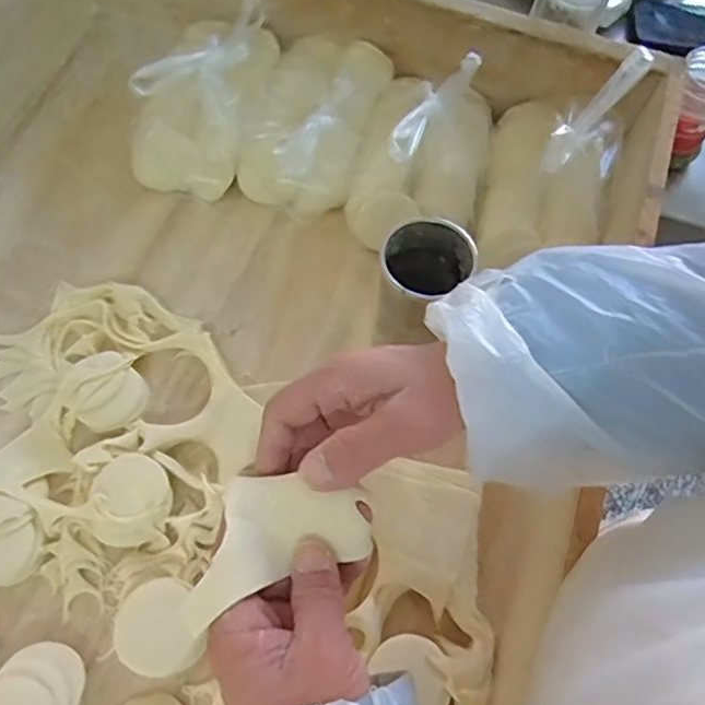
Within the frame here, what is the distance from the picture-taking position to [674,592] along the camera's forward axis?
0.25m

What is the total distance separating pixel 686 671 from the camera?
19.4 centimetres

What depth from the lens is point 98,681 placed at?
1.526 feet

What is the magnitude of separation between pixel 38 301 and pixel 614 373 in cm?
50.0

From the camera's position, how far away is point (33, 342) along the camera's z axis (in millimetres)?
562

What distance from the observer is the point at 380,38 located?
0.65m

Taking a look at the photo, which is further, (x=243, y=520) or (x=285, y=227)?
(x=285, y=227)

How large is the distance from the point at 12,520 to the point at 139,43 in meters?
0.53

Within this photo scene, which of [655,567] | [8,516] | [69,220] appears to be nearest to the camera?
[655,567]

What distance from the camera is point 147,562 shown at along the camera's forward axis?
0.49 m

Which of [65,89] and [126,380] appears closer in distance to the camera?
[126,380]

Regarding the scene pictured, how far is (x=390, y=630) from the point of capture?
488 millimetres

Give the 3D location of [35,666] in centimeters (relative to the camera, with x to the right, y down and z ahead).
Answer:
(-22.0, 21.8, 44.0)

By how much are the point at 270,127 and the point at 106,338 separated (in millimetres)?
248

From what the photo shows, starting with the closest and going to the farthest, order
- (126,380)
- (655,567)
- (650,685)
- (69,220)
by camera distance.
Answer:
(650,685)
(655,567)
(126,380)
(69,220)

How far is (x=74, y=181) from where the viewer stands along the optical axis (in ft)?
2.08

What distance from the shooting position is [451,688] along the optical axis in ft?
1.44

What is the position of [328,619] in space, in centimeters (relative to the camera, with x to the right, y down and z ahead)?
(-1.0, 11.6, 27.6)

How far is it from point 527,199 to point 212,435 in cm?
36.1

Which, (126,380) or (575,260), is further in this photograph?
(126,380)

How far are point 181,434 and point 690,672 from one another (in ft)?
1.37

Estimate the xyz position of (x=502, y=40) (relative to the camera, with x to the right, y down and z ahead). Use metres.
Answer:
(0.141, -0.293, 0.600)

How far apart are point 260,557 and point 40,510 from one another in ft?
0.91
